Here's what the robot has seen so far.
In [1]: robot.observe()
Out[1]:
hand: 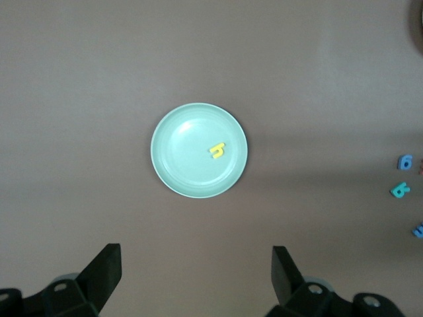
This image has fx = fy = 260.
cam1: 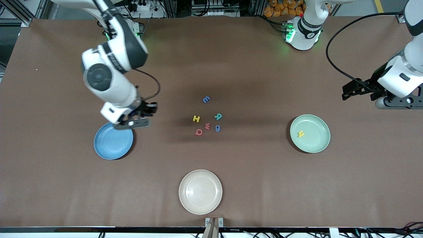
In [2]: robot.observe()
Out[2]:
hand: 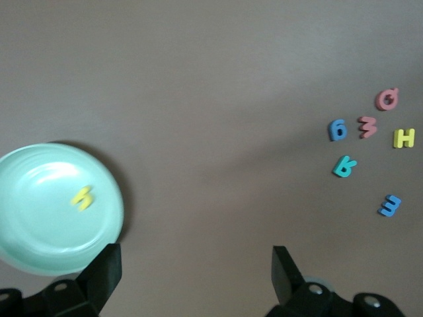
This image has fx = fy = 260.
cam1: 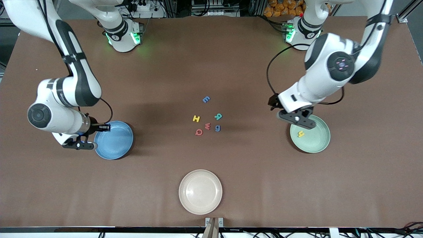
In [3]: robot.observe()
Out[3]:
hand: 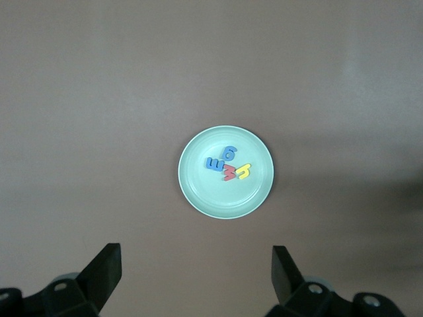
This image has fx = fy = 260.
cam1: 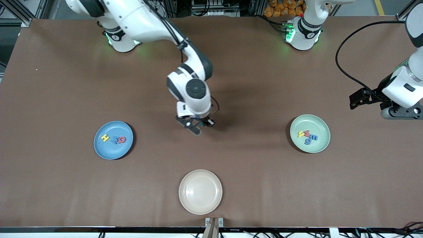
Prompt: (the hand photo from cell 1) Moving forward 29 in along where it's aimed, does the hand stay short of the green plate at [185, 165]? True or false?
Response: False

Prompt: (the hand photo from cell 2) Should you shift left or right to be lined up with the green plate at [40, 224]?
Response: Looks like left.

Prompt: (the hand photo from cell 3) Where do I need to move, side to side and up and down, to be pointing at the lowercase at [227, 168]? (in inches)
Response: Move 1.6 in right and 0.5 in up to align with the lowercase at [227, 168].

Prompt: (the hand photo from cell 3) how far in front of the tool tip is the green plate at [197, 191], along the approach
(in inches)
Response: 15.7 in forward.

